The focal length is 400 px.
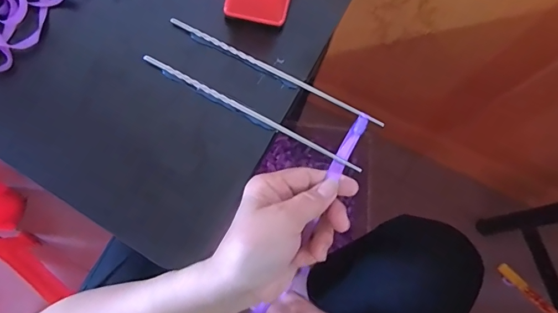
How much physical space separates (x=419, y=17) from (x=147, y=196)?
60.3 centimetres

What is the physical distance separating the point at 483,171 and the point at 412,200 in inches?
7.80

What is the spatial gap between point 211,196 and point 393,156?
0.94 m

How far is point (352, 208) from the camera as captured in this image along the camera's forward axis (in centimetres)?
103.0

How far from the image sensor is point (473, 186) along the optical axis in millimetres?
1145

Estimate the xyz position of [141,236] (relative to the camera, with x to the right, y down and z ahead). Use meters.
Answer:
(-0.116, 0.067, 0.328)

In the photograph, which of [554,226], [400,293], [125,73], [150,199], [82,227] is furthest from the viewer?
[82,227]

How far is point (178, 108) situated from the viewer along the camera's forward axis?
14.23 inches

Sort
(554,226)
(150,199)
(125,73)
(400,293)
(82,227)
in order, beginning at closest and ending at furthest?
(150,199)
(125,73)
(400,293)
(554,226)
(82,227)

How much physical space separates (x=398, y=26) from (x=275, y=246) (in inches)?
23.50

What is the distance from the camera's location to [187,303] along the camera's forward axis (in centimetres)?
30.2

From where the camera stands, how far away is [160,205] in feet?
1.10

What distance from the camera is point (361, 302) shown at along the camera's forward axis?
62.9 centimetres

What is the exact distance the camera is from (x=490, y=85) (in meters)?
0.83

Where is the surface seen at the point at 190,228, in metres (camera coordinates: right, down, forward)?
(-0.076, 0.060, 0.335)

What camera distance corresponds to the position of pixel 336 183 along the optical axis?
1.118 feet

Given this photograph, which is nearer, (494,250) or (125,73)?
(125,73)

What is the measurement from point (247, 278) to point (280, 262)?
2.7 cm

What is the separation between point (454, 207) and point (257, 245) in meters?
1.01

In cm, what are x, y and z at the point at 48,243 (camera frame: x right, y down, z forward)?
(-62.8, 24.0, 102.4)

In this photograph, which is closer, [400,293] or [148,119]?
[148,119]

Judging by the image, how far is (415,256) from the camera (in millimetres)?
624

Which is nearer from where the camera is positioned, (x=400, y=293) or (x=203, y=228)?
(x=203, y=228)
